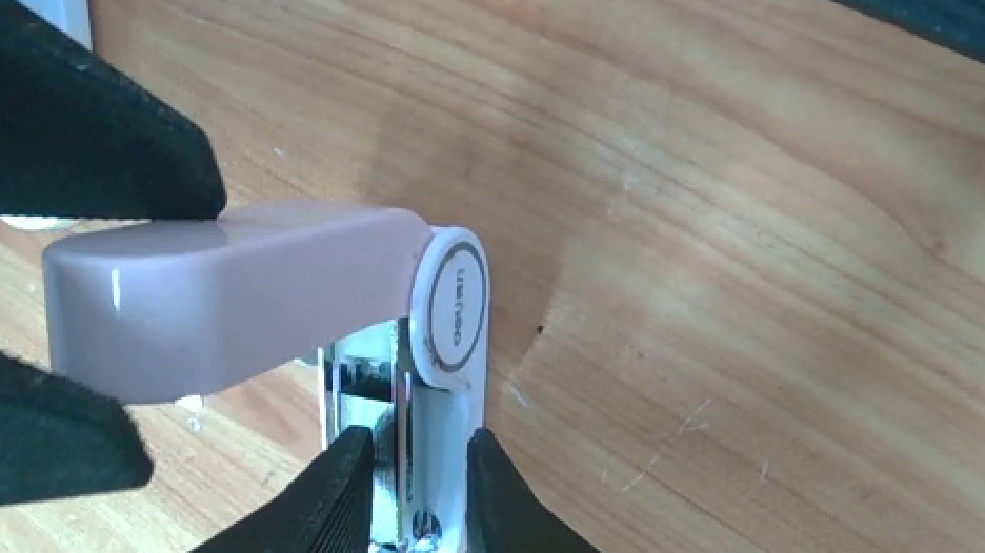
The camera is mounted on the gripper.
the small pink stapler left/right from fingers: left 0.9 inches
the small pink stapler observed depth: 3.7 inches
